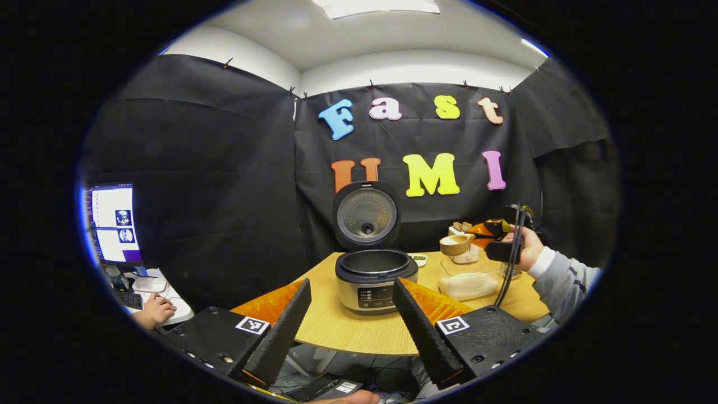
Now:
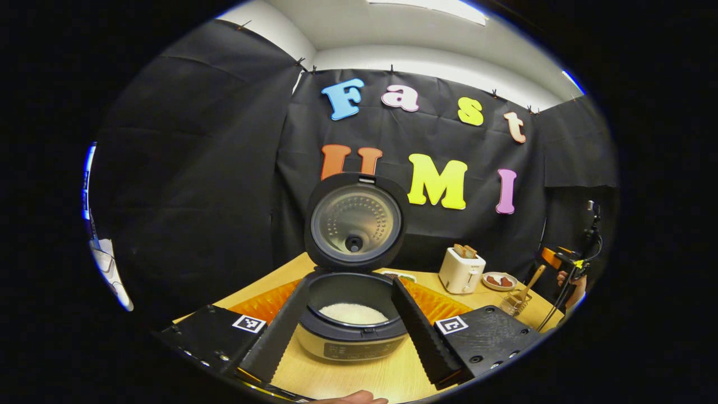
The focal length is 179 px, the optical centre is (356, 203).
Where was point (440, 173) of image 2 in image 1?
[431, 166]
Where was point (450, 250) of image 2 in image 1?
[451, 229]
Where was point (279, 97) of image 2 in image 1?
[284, 127]
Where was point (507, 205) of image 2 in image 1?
[498, 181]
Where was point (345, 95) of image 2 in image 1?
[339, 116]
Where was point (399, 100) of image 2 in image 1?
[384, 111]
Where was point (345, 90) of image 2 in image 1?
[338, 111]
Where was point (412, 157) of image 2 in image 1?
[405, 158]
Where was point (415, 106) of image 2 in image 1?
[398, 115]
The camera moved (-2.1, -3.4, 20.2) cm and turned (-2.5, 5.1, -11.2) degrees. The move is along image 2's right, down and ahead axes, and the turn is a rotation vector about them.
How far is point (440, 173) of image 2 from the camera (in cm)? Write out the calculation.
Same point in image 1: (431, 166)
Lens distortion: too large to triangulate
Depth by eye ≈ 89.1 cm
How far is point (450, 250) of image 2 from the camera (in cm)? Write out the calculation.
Same point in image 1: (451, 229)
Lens distortion: too large to triangulate
Depth by eye ≈ 68.1 cm
